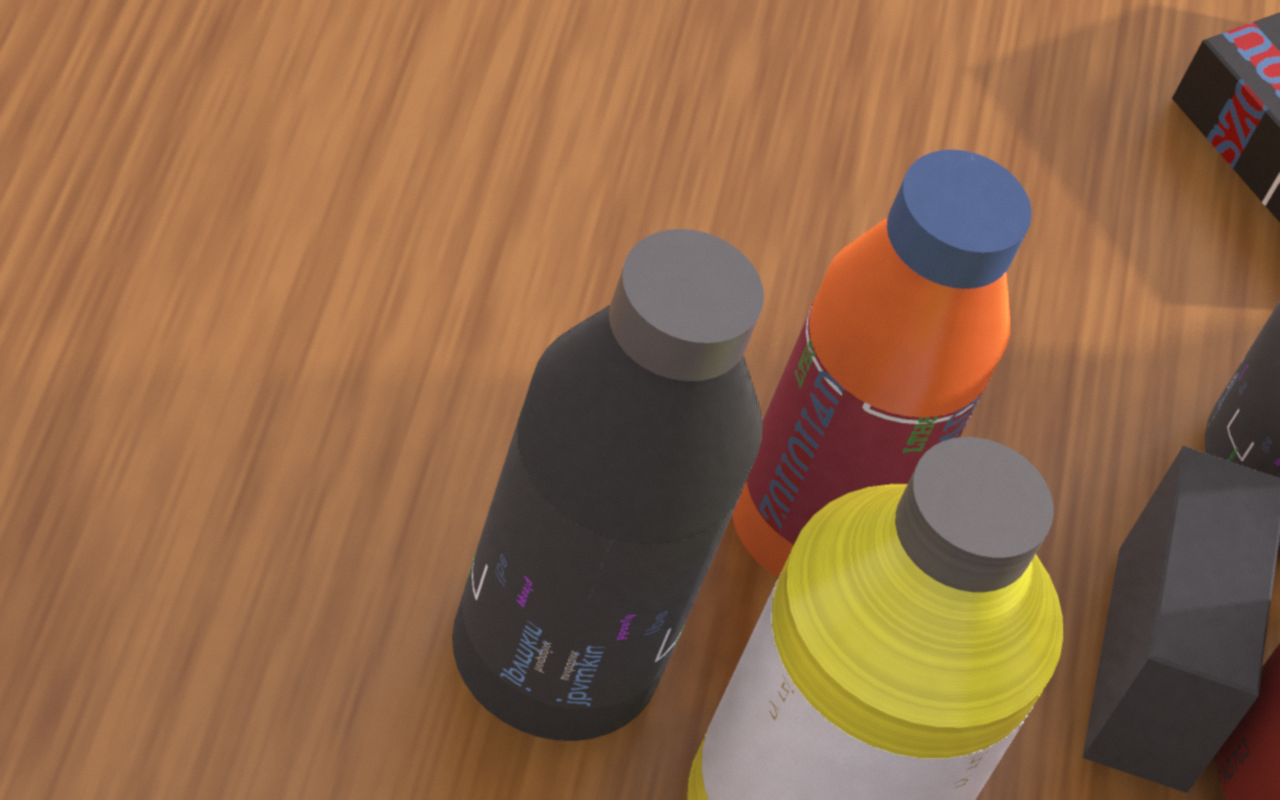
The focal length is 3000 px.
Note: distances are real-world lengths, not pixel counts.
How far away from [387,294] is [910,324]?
163 mm

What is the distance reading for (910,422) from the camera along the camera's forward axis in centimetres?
69.9

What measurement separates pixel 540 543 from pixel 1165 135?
0.305 metres

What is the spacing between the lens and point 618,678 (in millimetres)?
694

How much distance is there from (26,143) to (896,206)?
247 millimetres

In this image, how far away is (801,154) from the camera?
84.6 centimetres

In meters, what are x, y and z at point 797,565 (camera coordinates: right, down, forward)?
(0.034, 0.035, 0.641)

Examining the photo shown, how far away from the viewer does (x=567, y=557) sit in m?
0.657

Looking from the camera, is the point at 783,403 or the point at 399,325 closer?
the point at 783,403

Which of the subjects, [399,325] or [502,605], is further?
[399,325]

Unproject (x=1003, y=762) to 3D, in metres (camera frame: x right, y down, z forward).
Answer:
(0.089, 0.089, 0.737)

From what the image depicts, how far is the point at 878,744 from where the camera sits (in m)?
0.635

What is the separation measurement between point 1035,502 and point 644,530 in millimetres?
85

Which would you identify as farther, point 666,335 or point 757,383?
point 757,383

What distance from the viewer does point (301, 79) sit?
2.693ft

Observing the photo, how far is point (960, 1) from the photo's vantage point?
898 mm

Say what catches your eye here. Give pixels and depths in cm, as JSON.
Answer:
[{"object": "box", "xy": [1186, 621], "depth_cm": 71.4}]

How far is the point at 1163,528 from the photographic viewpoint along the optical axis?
0.738 metres
